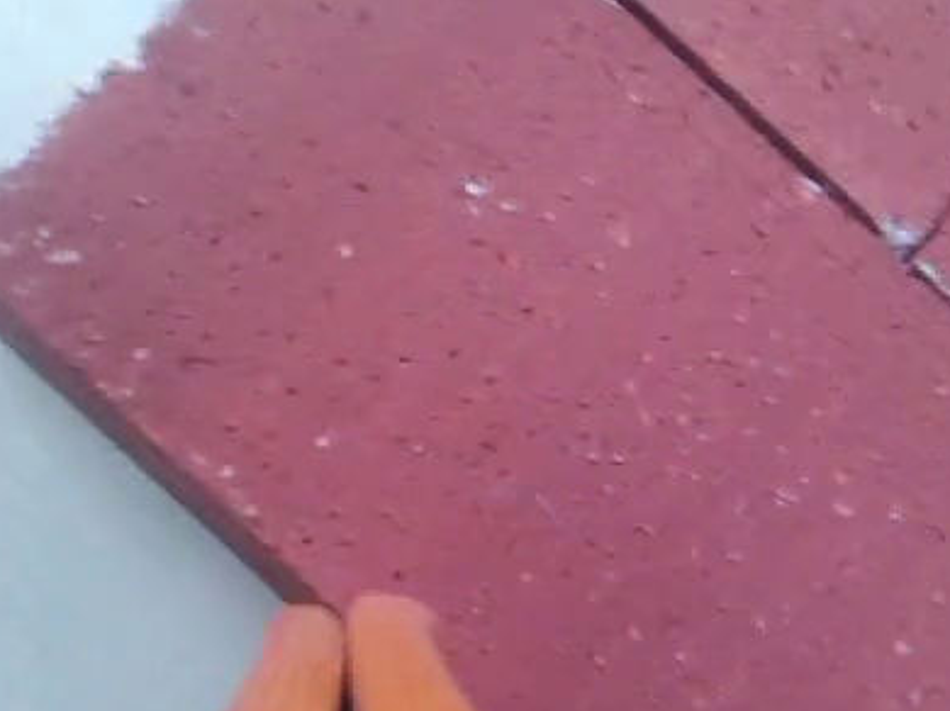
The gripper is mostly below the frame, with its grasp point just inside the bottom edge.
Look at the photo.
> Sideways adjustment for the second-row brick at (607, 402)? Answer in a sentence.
It comes to 4.4 centimetres right.
